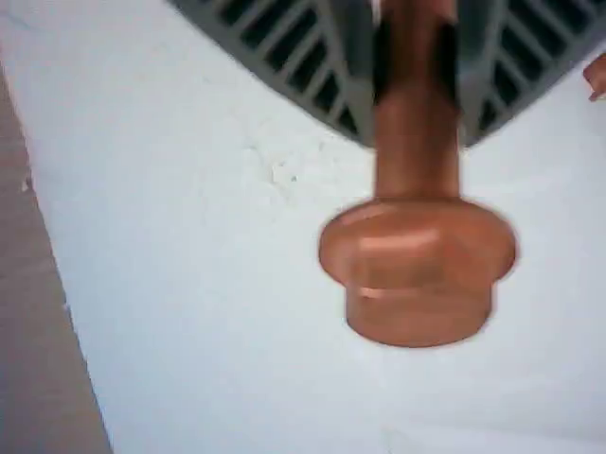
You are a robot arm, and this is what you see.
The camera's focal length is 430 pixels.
Q: In this picture, how far from the camera is the spot at column 258, row 347?
A. 28.7 cm
B. 48.8 cm
A: A. 28.7 cm
Q: camera to the spot at column 135, row 418 distance pls
A. 12.7 cm
B. 25.3 cm
C. 6.3 cm
D. 50.4 cm
A: B. 25.3 cm
Q: The spot at column 233, row 247 — depth?
A. 58.6 cm
B. 29.3 cm
A: B. 29.3 cm
Q: Along the viewing direction, how far away is the spot at column 129, row 341?
A. 15.2 cm
B. 45.2 cm
C. 8.8 cm
D. 26.2 cm
A: D. 26.2 cm
